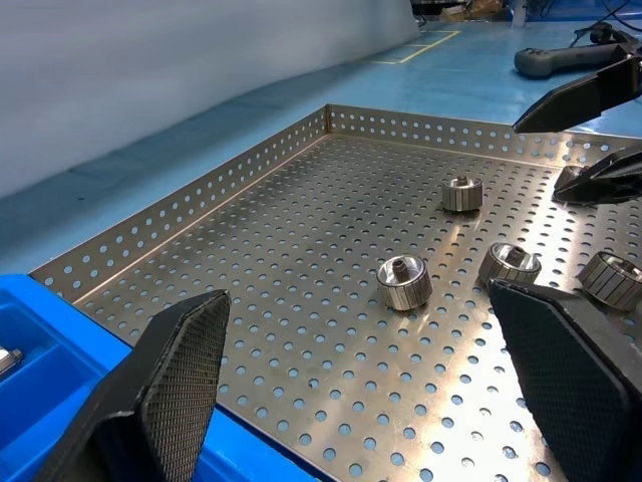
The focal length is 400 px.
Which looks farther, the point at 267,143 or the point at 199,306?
the point at 267,143

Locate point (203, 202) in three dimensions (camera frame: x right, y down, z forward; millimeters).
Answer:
(-116, -40, 386)

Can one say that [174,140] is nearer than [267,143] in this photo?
No

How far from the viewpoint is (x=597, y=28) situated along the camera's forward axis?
2.537 feet

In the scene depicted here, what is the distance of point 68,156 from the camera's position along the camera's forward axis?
1.686 feet

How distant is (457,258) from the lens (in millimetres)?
302

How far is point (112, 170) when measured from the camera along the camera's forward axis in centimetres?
49.1

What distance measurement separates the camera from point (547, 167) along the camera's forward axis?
0.407 metres

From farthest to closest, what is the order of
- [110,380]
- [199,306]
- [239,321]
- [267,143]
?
1. [267,143]
2. [239,321]
3. [199,306]
4. [110,380]

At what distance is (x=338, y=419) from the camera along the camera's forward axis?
205mm

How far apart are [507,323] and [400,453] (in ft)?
0.404

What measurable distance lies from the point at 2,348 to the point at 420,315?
10.24 inches

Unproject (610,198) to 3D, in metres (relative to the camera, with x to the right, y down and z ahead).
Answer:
(0.191, -0.030, 0.258)

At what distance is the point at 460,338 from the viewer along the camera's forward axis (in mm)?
242

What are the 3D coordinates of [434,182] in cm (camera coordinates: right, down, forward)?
(11.4, -6.2, 40.1)

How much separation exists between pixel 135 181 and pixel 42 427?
12.41 inches

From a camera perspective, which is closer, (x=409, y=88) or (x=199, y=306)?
(x=199, y=306)

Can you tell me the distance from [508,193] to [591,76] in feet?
0.460

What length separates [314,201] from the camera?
39.0 cm

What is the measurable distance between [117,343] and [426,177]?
32.5 centimetres

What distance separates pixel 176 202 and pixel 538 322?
337 millimetres

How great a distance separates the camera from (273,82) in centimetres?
76.5

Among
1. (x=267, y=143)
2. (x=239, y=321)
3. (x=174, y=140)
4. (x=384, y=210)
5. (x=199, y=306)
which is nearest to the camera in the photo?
(x=199, y=306)
